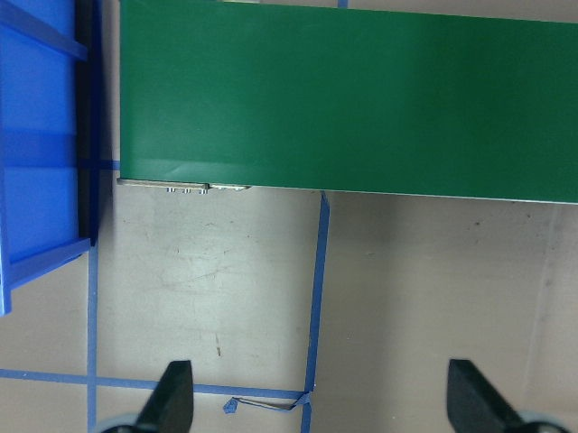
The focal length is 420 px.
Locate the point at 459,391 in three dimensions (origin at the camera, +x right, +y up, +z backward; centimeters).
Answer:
(5.4, -5.6, -13.5)

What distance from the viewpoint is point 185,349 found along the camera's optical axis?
0.455 meters

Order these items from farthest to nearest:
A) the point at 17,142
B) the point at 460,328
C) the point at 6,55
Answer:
the point at 460,328 > the point at 17,142 > the point at 6,55

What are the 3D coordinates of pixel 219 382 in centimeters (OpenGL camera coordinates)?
(-7.8, -18.0, -46.0)

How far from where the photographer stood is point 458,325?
451 mm

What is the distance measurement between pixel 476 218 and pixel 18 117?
0.426m

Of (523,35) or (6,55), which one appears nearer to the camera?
(6,55)

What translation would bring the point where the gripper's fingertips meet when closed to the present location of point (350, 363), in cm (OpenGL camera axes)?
(5.2, -10.1, -29.7)

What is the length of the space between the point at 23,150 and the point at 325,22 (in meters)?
0.264

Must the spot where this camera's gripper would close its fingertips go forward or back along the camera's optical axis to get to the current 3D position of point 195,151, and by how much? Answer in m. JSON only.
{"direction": "forward", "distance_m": 0.197}

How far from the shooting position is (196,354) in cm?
45.6

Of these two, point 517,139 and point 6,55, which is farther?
point 517,139

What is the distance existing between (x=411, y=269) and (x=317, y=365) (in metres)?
0.146

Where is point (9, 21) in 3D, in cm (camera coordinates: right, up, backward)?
(-20.0, 14.0, -29.6)

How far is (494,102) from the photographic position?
0.354 metres

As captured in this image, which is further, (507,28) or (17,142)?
(507,28)

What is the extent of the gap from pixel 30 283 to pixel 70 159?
14.5cm

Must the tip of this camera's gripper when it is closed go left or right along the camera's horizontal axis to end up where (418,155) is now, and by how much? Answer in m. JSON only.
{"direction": "right", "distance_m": 0.096}

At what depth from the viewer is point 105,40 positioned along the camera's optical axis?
41.1 cm

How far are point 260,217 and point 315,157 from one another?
0.349 feet

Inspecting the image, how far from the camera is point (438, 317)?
45.0 cm

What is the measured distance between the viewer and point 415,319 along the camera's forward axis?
0.450 m

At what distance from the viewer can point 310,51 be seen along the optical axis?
1.141 feet

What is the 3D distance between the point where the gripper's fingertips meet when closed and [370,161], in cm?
23.2

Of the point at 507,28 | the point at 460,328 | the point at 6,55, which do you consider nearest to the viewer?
the point at 6,55

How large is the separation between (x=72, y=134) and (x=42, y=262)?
0.134 metres

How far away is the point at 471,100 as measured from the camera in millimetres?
354
